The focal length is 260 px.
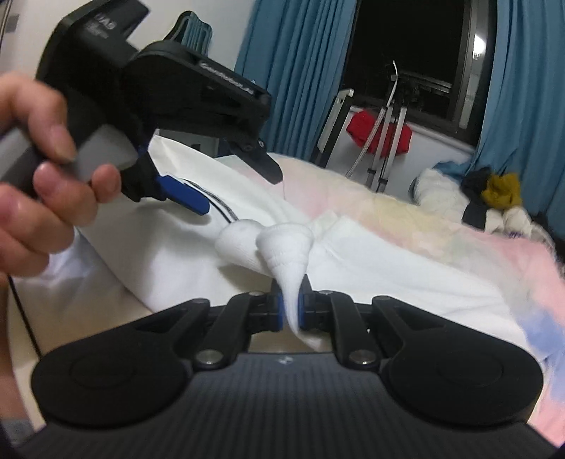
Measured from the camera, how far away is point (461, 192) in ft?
3.557

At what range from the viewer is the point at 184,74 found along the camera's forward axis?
0.106 metres

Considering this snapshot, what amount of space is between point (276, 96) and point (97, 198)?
196.4 centimetres

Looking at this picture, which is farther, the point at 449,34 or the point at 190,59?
the point at 449,34

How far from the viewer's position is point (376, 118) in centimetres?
135.9

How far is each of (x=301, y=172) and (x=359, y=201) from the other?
150 millimetres

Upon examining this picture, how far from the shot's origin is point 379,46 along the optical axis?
150.7 centimetres

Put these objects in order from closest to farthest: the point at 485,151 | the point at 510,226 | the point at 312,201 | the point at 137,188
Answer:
the point at 137,188 < the point at 312,201 < the point at 510,226 < the point at 485,151

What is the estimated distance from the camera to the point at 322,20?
1.450m

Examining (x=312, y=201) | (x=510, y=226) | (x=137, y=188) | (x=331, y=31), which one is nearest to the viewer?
(x=137, y=188)

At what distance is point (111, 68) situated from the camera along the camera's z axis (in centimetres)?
9.2

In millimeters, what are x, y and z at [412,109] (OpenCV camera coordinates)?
(818, -737, 1479)

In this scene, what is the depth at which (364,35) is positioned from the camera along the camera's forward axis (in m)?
1.517

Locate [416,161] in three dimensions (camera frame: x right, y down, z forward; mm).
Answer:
(806, -379, 1476)

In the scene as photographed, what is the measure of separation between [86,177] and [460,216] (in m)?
1.174

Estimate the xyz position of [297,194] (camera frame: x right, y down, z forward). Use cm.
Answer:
(1.9, -5.4, 49.9)

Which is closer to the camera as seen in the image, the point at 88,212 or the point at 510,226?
the point at 88,212

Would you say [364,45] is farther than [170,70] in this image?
Yes

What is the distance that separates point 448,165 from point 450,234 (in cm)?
98.2

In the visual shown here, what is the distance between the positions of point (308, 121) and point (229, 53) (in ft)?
2.983

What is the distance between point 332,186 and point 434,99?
147.9 centimetres

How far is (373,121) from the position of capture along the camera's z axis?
1.370 m

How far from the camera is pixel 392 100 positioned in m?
1.255
